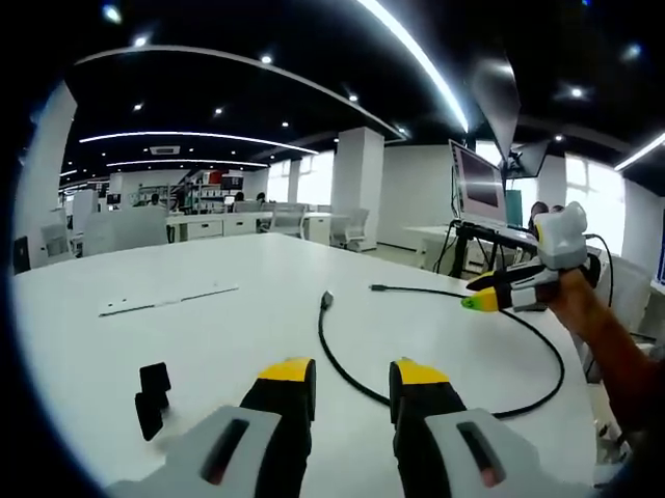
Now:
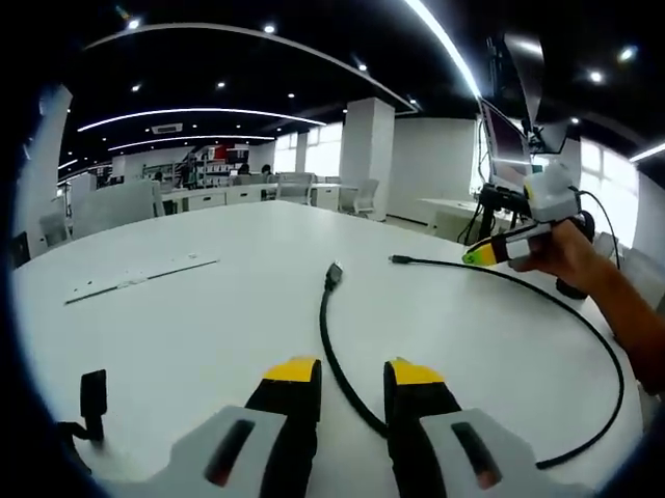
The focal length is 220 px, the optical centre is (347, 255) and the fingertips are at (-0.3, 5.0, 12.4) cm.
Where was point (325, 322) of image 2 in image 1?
[323, 334]
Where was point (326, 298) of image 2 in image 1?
[322, 316]
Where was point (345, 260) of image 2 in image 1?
[335, 289]
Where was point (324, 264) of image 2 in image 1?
[320, 292]
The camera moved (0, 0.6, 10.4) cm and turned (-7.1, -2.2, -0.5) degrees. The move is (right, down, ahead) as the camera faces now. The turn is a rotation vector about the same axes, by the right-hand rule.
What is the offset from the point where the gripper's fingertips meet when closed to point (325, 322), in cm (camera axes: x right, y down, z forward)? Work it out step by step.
In image 1: (323, 334)
Lens distortion: too large to triangulate
Depth by eye ~ 17.4 cm
Right of the camera ~ -1.8 cm
Down from the camera ~ 5.5 cm
Offset = (right, down, depth) - fingertips = (-1.8, 5.5, 17.4) - (-0.3, 5.0, 12.4) = (-1.5, 0.5, 5.0) cm
Would closing now pinch that exact spot? no
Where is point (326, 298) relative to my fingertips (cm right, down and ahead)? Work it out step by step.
In image 1: (322, 316)
Lens distortion: too large to triangulate
Depth by eye ~ 20.9 cm
Right of the camera = (x - centre x) * depth / focal length = (326 - 347) * 20.9 / 220 = -2.0 cm
Down from the camera = (y - centre y) * depth / focal length = (298 - 255) * 20.9 / 220 = 4.1 cm
Offset = (right, down, depth) - fingertips = (-2.0, 4.1, 20.9) - (-0.3, 5.0, 12.4) = (-1.7, -0.9, 8.5) cm
Would closing now pinch that exact spot? no
